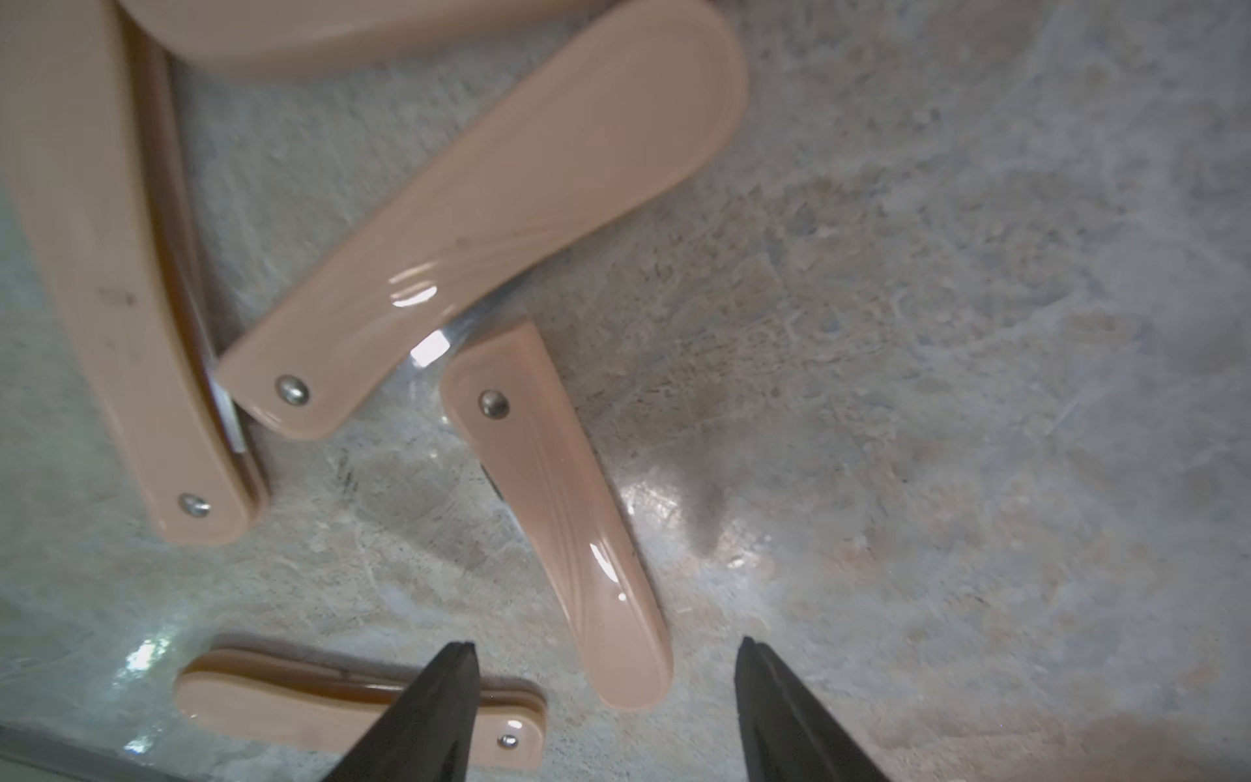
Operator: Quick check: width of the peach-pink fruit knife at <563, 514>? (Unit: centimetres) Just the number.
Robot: 2.1
